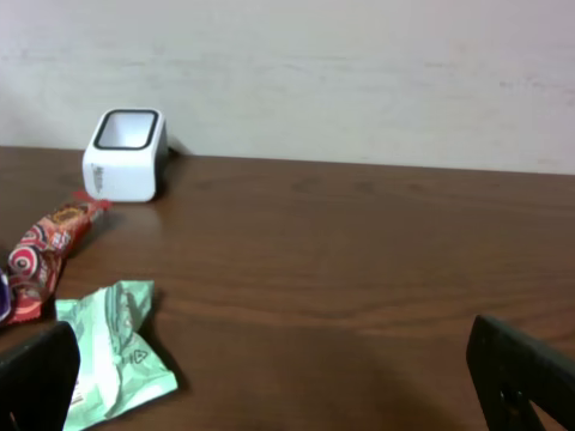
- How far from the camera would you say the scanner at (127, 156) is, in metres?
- Approx. 0.443 metres
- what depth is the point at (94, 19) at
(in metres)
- Approx. 0.509 metres
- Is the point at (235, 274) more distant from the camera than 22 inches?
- No
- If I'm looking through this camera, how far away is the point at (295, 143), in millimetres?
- Approx. 580 millimetres
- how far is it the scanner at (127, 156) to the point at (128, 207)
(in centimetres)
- Approx. 6.3 centimetres
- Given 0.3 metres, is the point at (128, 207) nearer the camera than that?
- No
